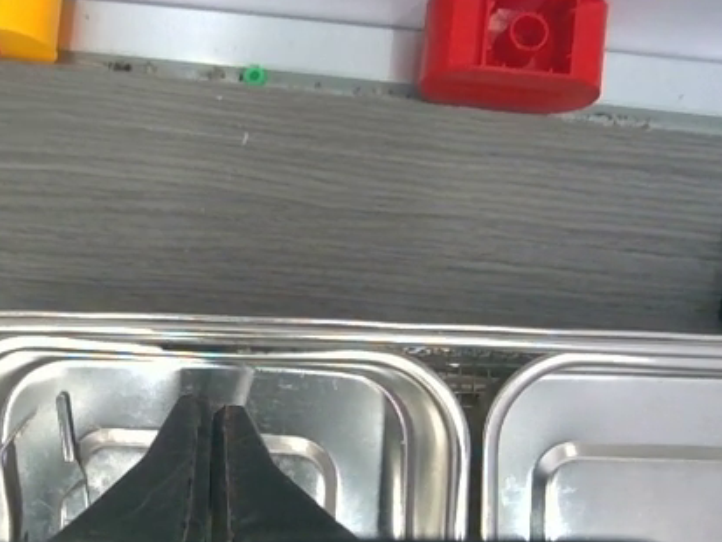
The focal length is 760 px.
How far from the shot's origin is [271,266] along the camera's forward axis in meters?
0.28

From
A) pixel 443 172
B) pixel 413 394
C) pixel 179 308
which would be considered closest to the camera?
pixel 413 394

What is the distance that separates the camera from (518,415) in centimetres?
27.7

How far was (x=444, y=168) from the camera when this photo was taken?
29.1cm

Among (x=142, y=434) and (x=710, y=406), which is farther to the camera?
(x=710, y=406)

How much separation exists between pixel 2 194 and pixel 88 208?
1.27 inches

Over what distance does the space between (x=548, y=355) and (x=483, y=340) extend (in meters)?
0.03

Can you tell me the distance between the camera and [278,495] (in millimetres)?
92

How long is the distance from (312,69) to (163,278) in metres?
0.10

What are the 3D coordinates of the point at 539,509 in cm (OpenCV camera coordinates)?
(6.1, 8.4, 27.4)

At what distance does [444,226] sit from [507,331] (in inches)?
3.23

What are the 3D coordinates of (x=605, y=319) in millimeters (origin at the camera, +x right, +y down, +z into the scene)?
(87, 18, 295)

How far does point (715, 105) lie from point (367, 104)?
13.3 cm

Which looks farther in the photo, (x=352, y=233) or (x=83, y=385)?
(x=352, y=233)

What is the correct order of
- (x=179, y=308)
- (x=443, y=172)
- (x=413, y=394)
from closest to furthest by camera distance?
(x=413, y=394), (x=179, y=308), (x=443, y=172)

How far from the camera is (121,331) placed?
0.650 feet

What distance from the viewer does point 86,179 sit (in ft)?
0.88

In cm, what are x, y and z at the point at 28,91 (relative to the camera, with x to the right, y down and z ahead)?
(-12.3, -6.7, 26.9)

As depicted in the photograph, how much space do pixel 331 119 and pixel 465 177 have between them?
5.4 centimetres

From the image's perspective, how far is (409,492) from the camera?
0.26m

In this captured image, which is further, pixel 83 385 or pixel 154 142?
pixel 154 142

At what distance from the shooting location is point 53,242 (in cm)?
26.4

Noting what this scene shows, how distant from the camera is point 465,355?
9.11 inches
